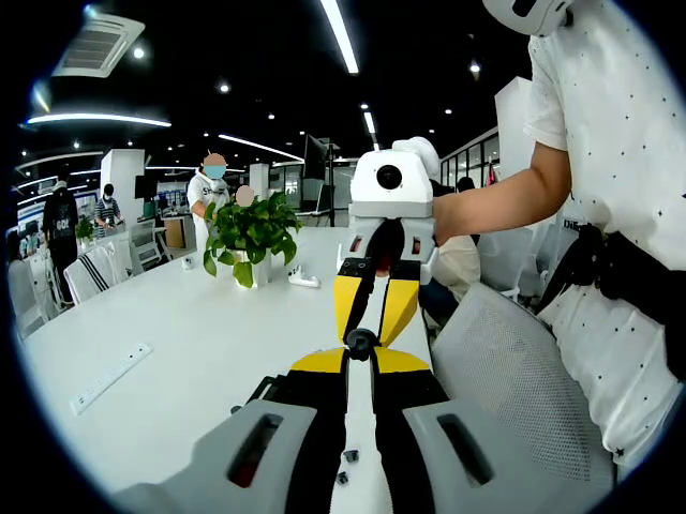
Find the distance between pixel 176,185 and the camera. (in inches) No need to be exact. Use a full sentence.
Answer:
Pixel 176,185 sits 180 inches from the camera.
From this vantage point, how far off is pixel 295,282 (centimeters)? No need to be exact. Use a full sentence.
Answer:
Measured from the camera, pixel 295,282 is 71 centimeters away.
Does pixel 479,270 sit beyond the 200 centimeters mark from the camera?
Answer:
no
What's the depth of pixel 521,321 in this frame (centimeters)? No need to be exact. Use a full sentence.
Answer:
From the viewpoint of this photo, pixel 521,321 is 24 centimeters away.
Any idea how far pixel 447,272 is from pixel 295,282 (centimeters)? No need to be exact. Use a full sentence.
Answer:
Pixel 447,272 and pixel 295,282 are 73 centimeters apart.
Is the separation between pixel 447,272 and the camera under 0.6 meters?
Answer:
no
